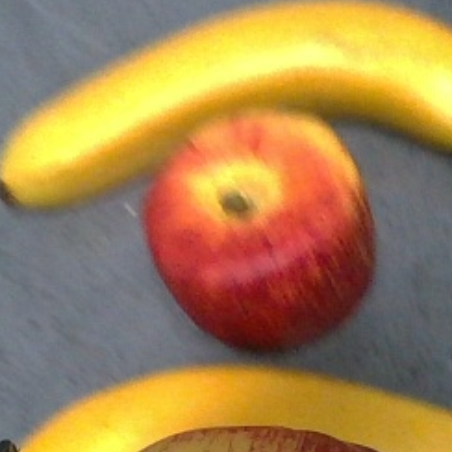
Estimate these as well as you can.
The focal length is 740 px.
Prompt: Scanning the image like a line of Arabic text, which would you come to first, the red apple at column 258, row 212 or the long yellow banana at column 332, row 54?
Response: the long yellow banana

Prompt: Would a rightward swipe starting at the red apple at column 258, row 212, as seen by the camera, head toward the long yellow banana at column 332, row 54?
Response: yes

